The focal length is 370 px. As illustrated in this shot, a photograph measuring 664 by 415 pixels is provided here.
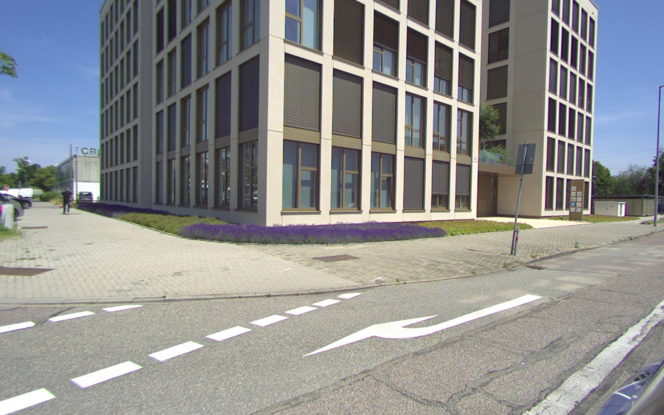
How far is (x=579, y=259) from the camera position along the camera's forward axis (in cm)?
1167

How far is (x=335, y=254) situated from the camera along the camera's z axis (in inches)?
416

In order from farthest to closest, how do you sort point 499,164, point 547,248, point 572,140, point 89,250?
point 572,140, point 499,164, point 547,248, point 89,250

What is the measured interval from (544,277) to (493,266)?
1690mm

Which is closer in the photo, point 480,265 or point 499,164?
point 480,265

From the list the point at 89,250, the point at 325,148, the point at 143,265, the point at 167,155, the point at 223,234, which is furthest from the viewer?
the point at 167,155

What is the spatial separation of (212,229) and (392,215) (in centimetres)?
1081

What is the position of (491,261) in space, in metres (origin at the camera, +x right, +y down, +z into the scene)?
(4.57, 1.48, 10.80)

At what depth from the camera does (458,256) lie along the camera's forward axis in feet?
37.5

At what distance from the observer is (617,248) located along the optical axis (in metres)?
14.7

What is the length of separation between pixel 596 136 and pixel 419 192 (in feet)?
109

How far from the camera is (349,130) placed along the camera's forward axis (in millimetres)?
18544

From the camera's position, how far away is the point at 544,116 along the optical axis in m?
34.0

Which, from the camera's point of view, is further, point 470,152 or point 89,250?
point 470,152

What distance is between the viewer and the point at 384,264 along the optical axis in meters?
9.51

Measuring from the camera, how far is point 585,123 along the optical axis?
40970 millimetres

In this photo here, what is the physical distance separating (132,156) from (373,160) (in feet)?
78.6

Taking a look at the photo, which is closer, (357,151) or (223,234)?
(223,234)

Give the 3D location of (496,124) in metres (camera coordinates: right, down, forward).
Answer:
(15.12, -7.37, 34.75)

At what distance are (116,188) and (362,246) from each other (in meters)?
35.8

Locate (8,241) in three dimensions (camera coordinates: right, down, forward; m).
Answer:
(-9.98, 1.01, 11.36)

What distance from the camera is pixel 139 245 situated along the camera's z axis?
1096 centimetres

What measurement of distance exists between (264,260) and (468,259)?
5.87m
